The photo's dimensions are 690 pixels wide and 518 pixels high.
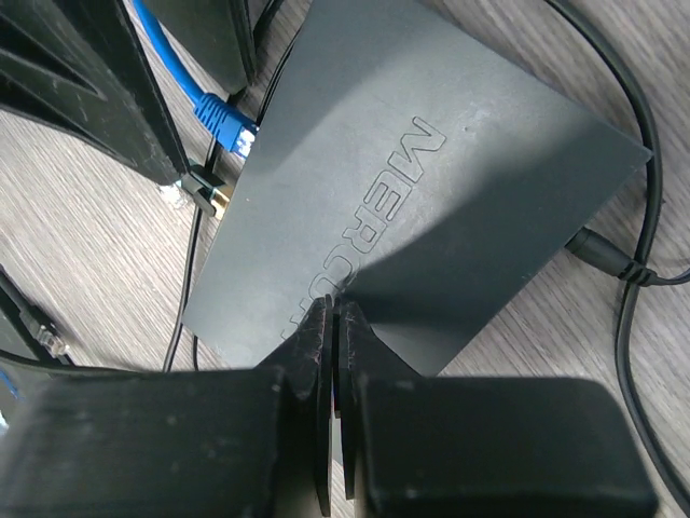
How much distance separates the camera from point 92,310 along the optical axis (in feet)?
0.878

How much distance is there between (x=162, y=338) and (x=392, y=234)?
0.571ft

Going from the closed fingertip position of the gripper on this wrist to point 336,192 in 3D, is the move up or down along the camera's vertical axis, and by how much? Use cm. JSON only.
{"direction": "up", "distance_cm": 4.0}

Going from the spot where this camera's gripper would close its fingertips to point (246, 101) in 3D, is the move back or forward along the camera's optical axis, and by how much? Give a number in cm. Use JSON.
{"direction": "forward", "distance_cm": 2.2}

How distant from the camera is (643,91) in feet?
0.381

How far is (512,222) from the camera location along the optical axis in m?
0.118

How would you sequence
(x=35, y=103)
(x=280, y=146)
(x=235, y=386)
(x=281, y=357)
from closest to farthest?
(x=235, y=386) → (x=281, y=357) → (x=35, y=103) → (x=280, y=146)

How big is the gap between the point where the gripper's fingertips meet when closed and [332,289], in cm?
0.7

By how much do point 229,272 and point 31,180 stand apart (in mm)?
172

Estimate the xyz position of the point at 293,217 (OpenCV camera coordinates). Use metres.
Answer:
(-0.019, -0.014, 0.149)

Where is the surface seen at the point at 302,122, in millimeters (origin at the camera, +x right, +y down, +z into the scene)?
(-14, -44, 136)

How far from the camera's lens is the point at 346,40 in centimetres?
12.1

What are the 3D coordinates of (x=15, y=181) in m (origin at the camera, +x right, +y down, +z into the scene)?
(-0.205, -0.048, 0.259)

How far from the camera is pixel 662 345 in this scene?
13.4 centimetres

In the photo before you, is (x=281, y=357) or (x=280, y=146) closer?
(x=281, y=357)

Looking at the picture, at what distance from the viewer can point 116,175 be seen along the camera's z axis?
0.218 metres

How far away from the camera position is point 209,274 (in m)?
0.175

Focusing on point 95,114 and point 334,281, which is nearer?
point 95,114

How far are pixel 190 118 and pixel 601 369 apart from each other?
19.1 centimetres

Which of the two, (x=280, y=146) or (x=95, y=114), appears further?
(x=280, y=146)

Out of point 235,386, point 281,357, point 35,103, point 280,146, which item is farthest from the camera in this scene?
point 280,146

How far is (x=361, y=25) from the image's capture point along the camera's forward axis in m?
0.118

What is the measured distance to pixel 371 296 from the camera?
14.6 centimetres

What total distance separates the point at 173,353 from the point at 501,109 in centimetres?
19.6

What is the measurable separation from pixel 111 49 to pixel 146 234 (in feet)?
0.486

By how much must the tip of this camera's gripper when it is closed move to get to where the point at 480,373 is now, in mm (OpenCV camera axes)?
(55, 27, 16)

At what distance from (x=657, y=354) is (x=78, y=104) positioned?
0.615 feet
